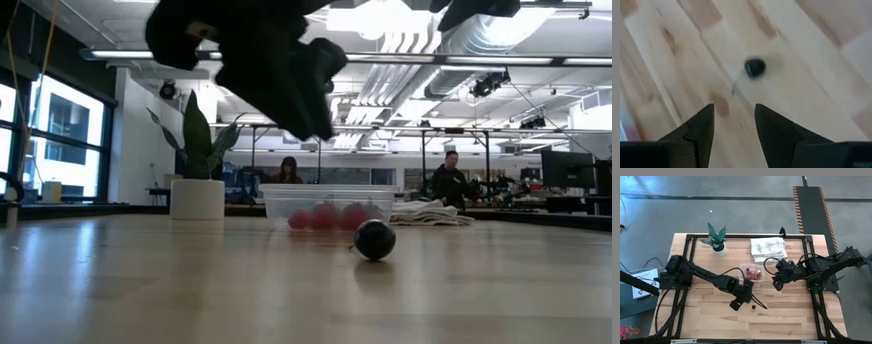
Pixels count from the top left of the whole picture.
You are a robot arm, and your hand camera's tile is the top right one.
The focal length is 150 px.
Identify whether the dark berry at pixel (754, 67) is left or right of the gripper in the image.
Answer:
The dark berry at pixel (754, 67)? right.
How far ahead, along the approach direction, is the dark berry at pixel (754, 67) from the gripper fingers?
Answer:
It's 9.0 centimetres.
